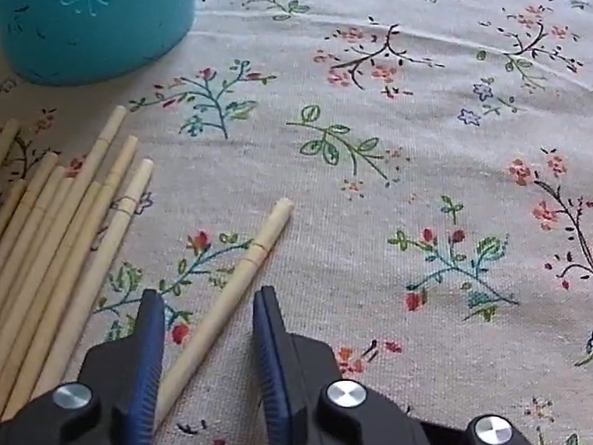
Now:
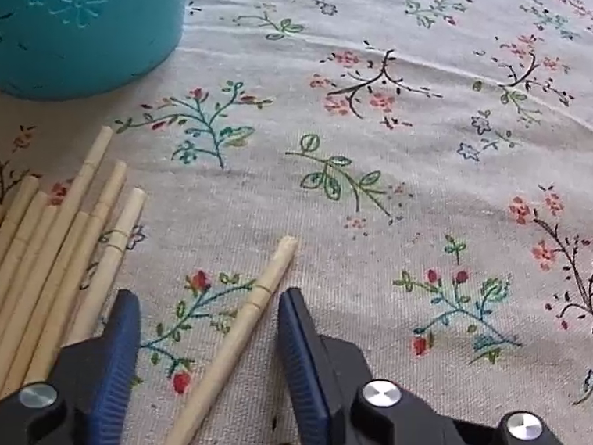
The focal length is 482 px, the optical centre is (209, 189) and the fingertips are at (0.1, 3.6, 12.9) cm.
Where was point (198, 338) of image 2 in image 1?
[197, 292]
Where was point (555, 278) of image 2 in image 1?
[557, 238]
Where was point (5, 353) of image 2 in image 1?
[19, 311]
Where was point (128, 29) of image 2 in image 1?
[137, 15]
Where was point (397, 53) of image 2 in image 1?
[401, 27]
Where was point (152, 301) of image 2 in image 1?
[156, 258]
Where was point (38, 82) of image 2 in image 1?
[57, 69]
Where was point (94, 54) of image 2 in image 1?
[106, 39]
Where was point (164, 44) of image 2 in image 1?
[174, 29]
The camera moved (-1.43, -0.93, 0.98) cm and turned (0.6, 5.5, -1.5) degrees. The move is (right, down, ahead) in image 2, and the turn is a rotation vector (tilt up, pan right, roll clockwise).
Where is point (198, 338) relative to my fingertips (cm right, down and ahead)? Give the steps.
In image 1: (197, 292)
Lens distortion: small
Corrected for the turn = (197, 292) rotated by (-0.6, -5.5, 1.5) degrees = (148, 297)
Parallax in x = 148 - 198 = -50 px
Pixels from centre = 148 - 209 = -61 px
Depth = (focal length * move right - pixels from centre * move ahead) / parallax = (482 * (-1.43) - (-61) * 0.98) / (-50) = (-689.26 - (-59.78)) / (-50) = -629.48 / (-50) = 12.6 cm
Right of the camera = (x - centre x) * depth / focal length = (198 - 209) * 12.6 / 482 = -0.3 cm
Down from the camera = (y - centre y) * depth / focal length = (338 - 189) * 12.6 / 482 = 3.9 cm
Offset = (right, down, depth) - fingertips = (-0.3, 3.9, 12.6) - (0.1, 3.6, 12.9) = (-0.4, 0.3, -0.3) cm
Is that point where the fingertips would close? yes
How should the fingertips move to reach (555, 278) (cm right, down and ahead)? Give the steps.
In image 1: (557, 238)
Lens distortion: too large to triangulate
Depth by eye ≈ 12.9 cm
Right of the camera ≈ 11.6 cm
Down from the camera ≈ 3.0 cm
Offset = (right, down, depth) - fingertips = (11.6, 3.0, 12.9) - (0.1, 3.6, 12.9) = (11.5, -0.6, 0.0) cm
Is that point where the fingertips would close? no
